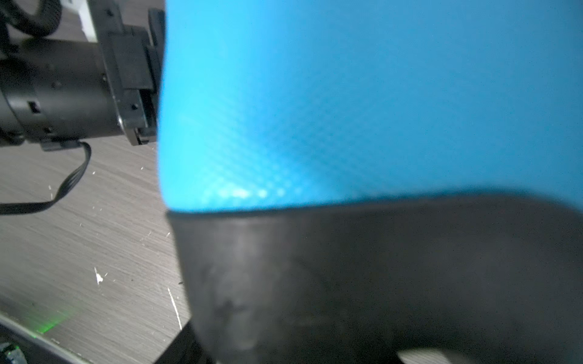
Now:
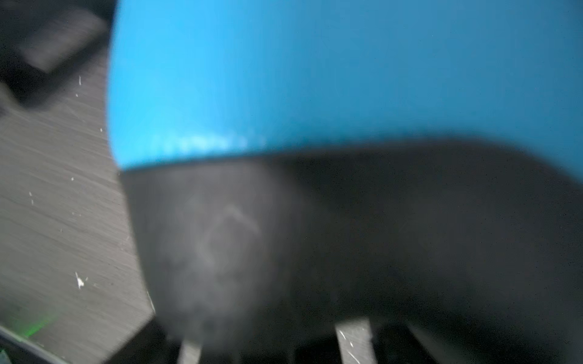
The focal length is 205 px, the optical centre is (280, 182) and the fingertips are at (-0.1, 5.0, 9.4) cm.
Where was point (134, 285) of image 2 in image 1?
[154, 281]
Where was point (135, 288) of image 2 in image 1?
[156, 284]
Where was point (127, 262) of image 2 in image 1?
[148, 258]
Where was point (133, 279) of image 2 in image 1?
[154, 275]
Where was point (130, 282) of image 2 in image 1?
[151, 278]
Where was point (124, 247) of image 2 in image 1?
[146, 242]
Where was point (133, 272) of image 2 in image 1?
[153, 268]
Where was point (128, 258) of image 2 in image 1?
[149, 254]
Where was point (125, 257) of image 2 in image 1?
[146, 252]
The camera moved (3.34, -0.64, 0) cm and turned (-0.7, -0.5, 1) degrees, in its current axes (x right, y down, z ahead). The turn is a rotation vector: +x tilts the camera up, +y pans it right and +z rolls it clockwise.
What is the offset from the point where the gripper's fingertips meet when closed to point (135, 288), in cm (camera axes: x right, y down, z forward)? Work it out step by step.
Same point in image 1: (156, 284)
Lens distortion: small
With the camera's turn undone = (156, 284) rotated by (0.7, 0.5, -1) degrees = (161, 282)
Shift in x = 161 - 135 = 26 px
Pixels from centre = 161 - 280 = -119 px
Depth = (focal length × move right - pixels from centre × move ahead) / shift = (205 × 3.34 - (-119) × 0) / 26 = (684.7 - 0) / 26 = 684.7 / 26 = 26.3 cm
Right of the camera ≈ -18.6 cm
Down from the camera ≈ 12.7 cm
From the fingertips = (right, down, depth) - fingertips = (-18.6, 12.7, 26.3) - (-0.1, 5.0, 9.4) = (-18.5, 7.7, 16.9) cm
If I closed now, would that point be between the fingertips? no
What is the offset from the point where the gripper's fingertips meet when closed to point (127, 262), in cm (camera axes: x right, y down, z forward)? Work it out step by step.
Same point in image 1: (148, 258)
Lens distortion: small
With the camera's turn undone = (148, 258) rotated by (0.7, 0.5, -1) degrees = (152, 257)
Shift in x = 152 - 127 = 25 px
Pixels from centre = 152 - 280 = -128 px
Depth = (focal length × move right - pixels from centre × move ahead) / shift = (205 × 3.34 - (-128) × 0) / 25 = (684.7 - 0) / 25 = 684.7 / 25 = 27.4 cm
Right of the camera ≈ -20.5 cm
Down from the camera ≈ 10.0 cm
From the fingertips = (right, down, depth) - fingertips = (-20.5, 10.0, 27.4) - (-0.1, 5.0, 9.4) = (-20.4, 5.0, 18.0) cm
If I closed now, would that point be between the fingertips? no
